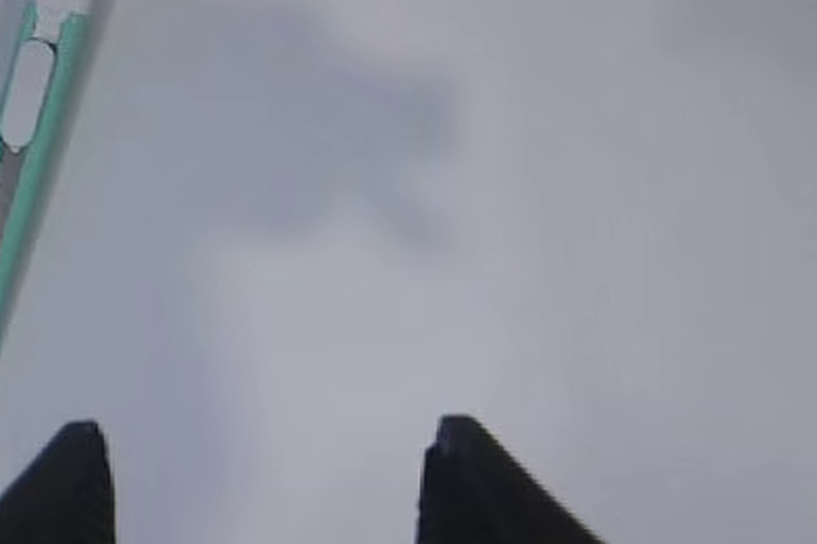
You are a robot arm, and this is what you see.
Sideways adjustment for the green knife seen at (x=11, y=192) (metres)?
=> 0.064 metres left
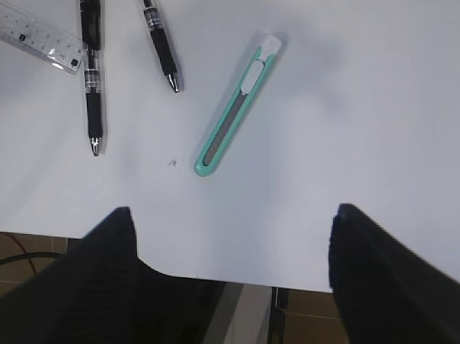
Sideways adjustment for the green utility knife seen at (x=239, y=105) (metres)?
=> 0.011 metres right
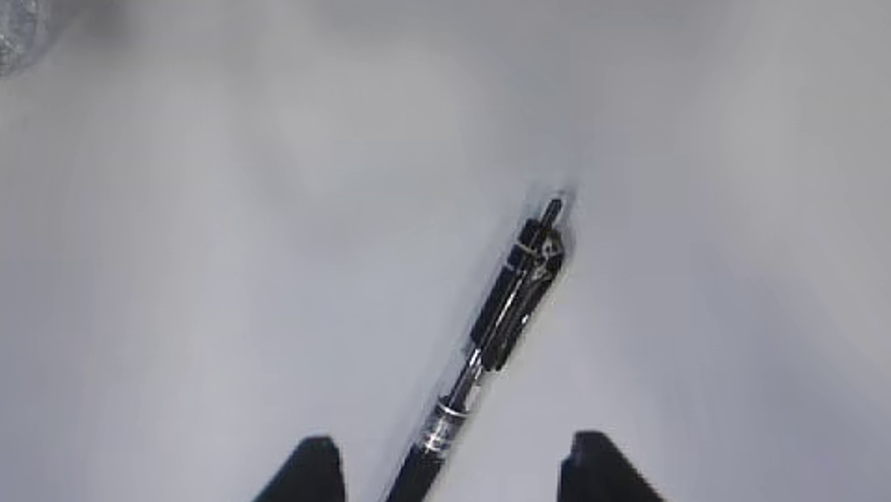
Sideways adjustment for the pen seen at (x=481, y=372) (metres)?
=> 0.014 metres right
